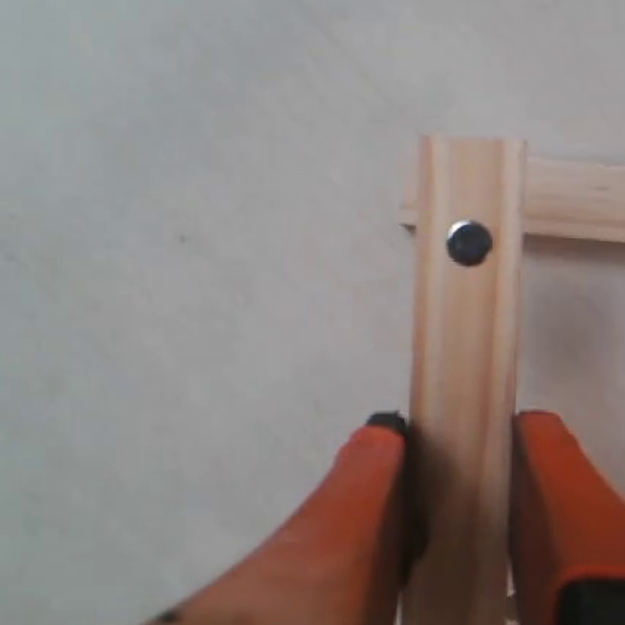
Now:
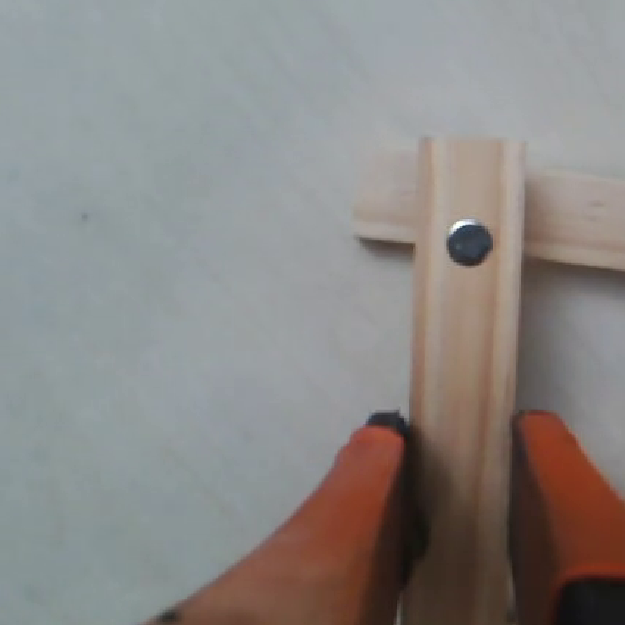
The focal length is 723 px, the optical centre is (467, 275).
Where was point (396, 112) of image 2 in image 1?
[424, 119]
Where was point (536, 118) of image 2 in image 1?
[545, 116]
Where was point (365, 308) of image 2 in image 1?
[406, 287]
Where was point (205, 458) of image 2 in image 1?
[279, 417]
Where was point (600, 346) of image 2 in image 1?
[612, 312]
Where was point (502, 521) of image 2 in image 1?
on the gripper
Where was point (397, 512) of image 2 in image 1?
on the gripper
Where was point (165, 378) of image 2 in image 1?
[244, 352]
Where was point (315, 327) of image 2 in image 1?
[365, 304]
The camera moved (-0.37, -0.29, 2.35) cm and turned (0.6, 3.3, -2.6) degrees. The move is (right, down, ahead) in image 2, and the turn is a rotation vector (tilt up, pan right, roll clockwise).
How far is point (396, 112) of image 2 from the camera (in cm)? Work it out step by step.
Match in image 1: (424, 119)
Lens distortion: small
Without the rotation = (424, 119) rotated by (-0.6, -3.3, 2.6) degrees = (389, 123)
Disparity in y = 123 − 112 = 11 px
Pixels from centre = 123 − 275 = -152 px
Depth = (focal length × move down − pixels from centre × move ahead) / disparity = (723 × (-0.29) − (-152) × 2.35) / 11 = (-209.67 − (-357.2)) / 11 = 147.53 / 11 = 13.4 cm
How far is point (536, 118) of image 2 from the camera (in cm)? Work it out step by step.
Match in image 1: (545, 116)
Lens distortion: small
Without the rotation = (545, 116) rotated by (-0.6, -3.3, 2.6) degrees = (510, 127)
Disparity in x = 510 − 536 = -26 px
Pixels from centre = 510 − 467 = 43 px
Depth = (focal length × move right − pixels from centre × move ahead) / disparity = (723 × (-0.37) − 43 × 2.35) / (-26) = (-267.51 − 101.05) / (-26) = -368.56 / (-26) = 14.2 cm
